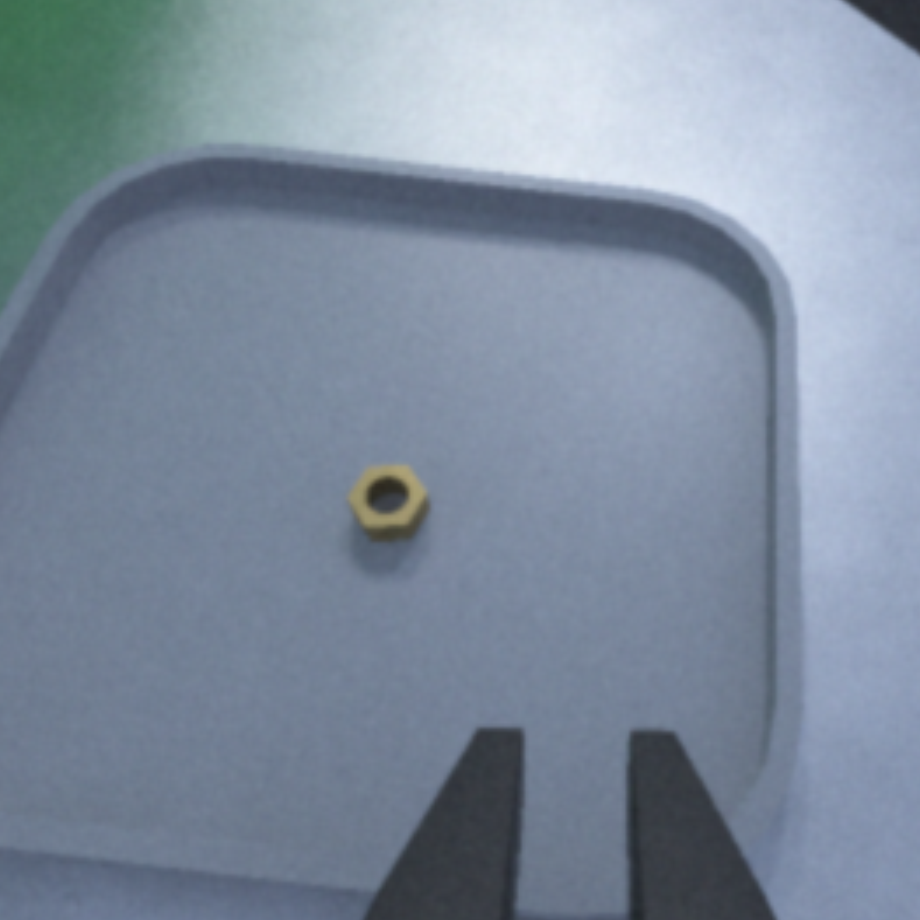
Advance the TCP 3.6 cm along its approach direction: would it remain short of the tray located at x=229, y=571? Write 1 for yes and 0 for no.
1
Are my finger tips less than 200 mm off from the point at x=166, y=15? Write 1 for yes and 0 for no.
0
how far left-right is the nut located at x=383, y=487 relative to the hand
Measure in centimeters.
Left by 4.8 cm.
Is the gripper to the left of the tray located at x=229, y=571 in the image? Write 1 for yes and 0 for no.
0
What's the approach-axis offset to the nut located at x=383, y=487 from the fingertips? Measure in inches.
Around 3.4 in.
